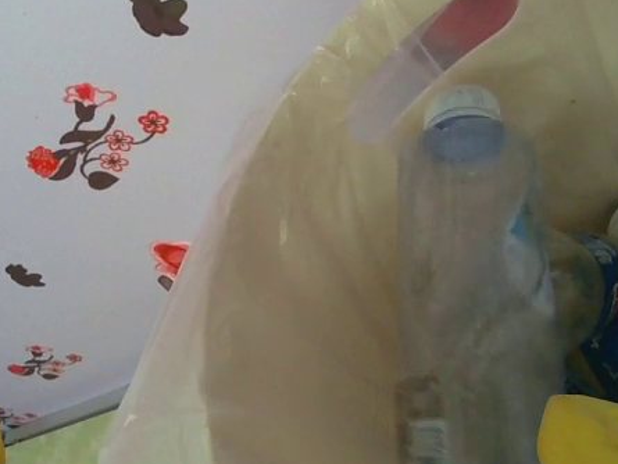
What's the straight distance from the surface at (221, 72) over to the cream bin near (589, 22)? No need to be exact.

199 millimeters

Is the cream bin near (589, 22) further away from the camera than the liner near (270, 343)? (yes/no)

yes

What's the z-distance of the surface at (118, 228) from the camera? No need to be exact.

453 millimeters

Tell me the distance from the camera to the surface at (522, 164). No need to be exact.

229 millimeters

